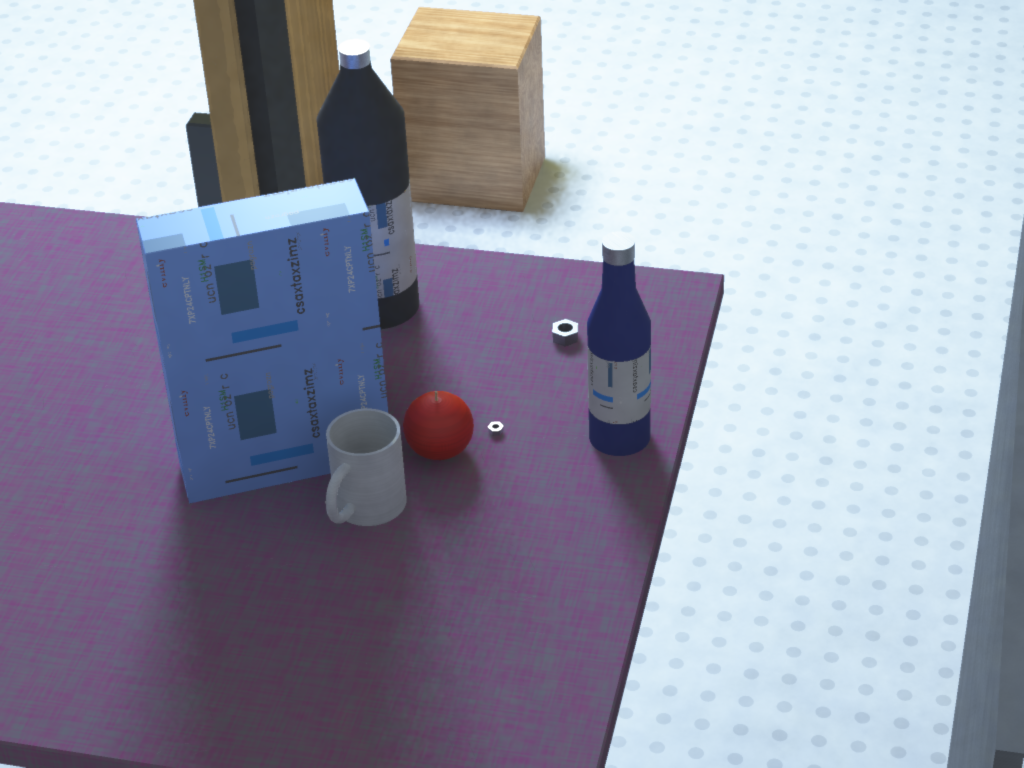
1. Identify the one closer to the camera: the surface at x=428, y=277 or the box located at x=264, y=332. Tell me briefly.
Should be the box located at x=264, y=332.
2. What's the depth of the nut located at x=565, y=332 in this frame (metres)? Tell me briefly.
Looks like 2.14 m.
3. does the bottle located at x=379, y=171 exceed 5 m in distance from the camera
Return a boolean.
false
